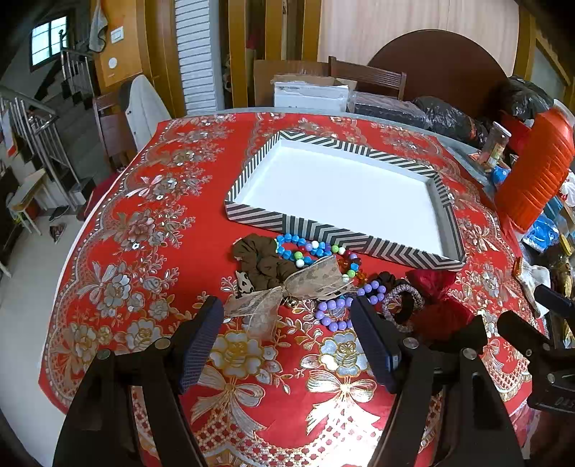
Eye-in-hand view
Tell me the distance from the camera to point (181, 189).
33.4cm
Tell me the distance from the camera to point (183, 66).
76.3cm
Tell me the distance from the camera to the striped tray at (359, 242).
24.8cm
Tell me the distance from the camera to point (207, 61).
76.6cm
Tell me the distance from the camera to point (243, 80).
86.9cm
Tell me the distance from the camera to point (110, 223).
28.5cm
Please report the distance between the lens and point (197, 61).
75.5cm
